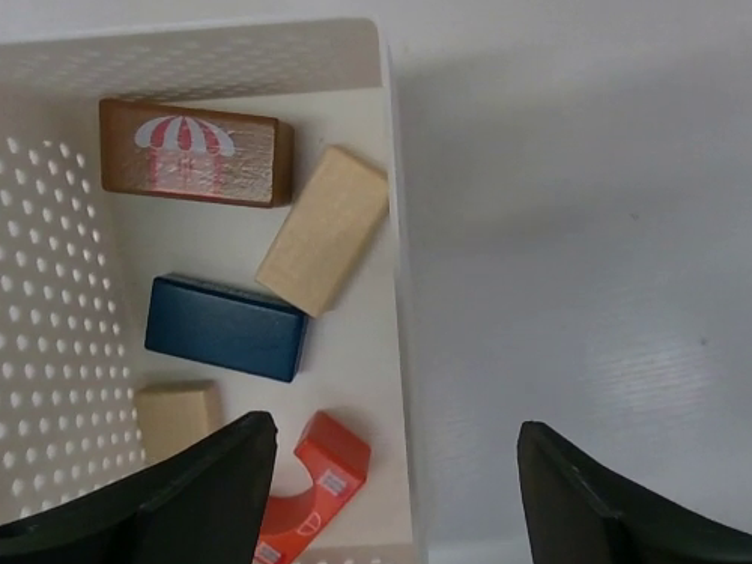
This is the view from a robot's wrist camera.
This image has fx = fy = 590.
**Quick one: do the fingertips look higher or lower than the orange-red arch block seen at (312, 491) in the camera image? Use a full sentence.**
The fingertips are higher in the camera image.

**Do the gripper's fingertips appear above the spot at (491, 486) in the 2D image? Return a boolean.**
True.

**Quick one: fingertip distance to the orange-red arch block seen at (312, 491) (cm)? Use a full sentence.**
From the fingertips, the distance to the orange-red arch block seen at (312, 491) comes to 12.4 cm.

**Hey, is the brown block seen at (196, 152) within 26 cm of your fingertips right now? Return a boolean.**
True

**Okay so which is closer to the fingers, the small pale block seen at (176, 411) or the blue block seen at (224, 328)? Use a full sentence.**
In the comparison of the small pale block seen at (176, 411) and the blue block seen at (224, 328), the gripper's nearest is the blue block.

